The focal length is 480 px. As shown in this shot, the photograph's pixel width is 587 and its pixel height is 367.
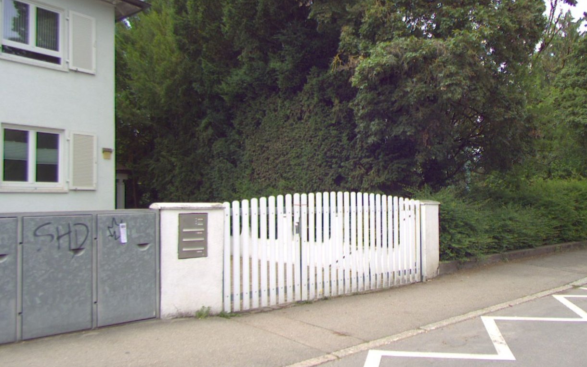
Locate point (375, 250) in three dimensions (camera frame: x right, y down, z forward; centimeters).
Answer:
(132, 103, 761)

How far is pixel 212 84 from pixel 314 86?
16.0ft

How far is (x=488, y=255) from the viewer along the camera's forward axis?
8.88 meters

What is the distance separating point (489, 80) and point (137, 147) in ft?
49.8

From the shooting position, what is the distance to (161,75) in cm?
1633

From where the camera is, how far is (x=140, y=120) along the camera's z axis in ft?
60.3

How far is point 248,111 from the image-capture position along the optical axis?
43.8 ft

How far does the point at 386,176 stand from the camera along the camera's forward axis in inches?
389

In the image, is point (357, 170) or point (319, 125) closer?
point (357, 170)

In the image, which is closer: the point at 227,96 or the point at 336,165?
the point at 336,165

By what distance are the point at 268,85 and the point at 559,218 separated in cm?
800

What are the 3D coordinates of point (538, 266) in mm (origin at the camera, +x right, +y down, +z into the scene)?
(4566, 1486, 8596)

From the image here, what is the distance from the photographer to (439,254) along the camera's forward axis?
27.4 ft

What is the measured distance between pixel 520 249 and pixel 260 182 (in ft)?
22.3

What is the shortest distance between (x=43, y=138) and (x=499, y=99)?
1054cm

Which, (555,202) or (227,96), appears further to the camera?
(227,96)

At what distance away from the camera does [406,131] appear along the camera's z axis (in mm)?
9111

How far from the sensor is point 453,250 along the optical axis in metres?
8.82

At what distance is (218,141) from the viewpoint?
15.9 metres

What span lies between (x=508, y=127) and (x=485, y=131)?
9.73 feet

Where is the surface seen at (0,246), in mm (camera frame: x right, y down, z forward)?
(-2754, 576, 4771)

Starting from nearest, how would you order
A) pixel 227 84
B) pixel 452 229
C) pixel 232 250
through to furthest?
pixel 232 250 < pixel 452 229 < pixel 227 84

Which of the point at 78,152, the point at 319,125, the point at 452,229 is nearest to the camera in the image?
the point at 452,229
